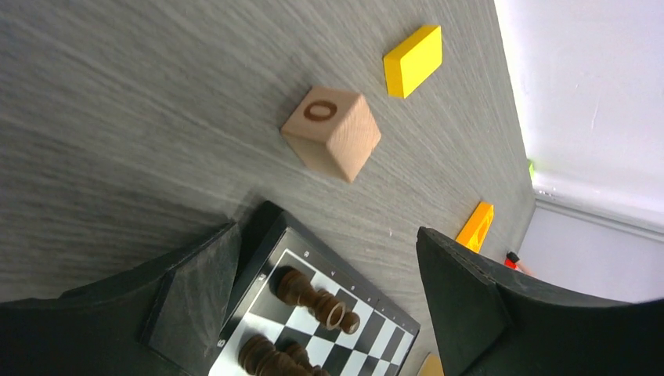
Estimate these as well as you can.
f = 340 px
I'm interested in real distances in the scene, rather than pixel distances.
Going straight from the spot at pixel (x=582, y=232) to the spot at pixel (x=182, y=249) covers 105.3 cm.
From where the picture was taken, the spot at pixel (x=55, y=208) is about 9.8 cm away.
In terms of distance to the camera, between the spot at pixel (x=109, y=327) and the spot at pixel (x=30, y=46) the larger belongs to the spot at pixel (x=30, y=46).
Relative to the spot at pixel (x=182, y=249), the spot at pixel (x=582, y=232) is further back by 77.3 cm.
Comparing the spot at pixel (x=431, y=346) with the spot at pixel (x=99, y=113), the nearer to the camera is the spot at pixel (x=99, y=113).
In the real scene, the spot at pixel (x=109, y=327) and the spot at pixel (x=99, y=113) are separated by 6.6 cm, point to point.
